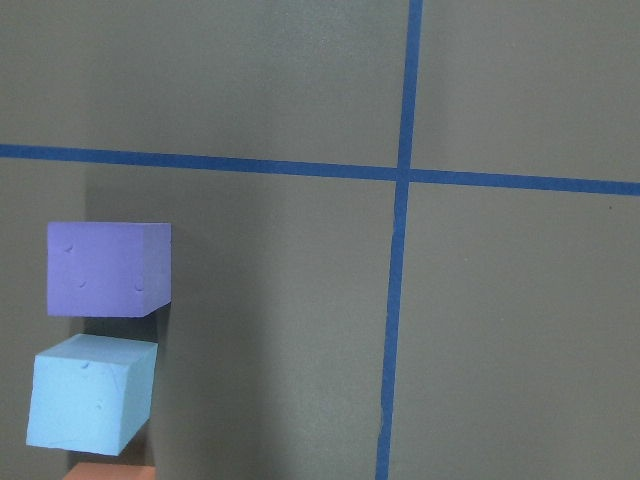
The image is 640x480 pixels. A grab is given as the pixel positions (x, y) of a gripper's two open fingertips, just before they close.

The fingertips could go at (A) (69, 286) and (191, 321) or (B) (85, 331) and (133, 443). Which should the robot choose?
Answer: B

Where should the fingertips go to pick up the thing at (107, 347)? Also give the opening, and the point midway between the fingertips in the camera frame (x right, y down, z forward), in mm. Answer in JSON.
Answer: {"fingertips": [[66, 332], [137, 439]], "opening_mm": 90, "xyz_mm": [-153, 104, 322]}

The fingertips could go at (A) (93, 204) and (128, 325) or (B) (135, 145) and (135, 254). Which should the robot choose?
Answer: A

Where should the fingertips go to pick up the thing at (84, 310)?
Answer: [[103, 319], [130, 210]]

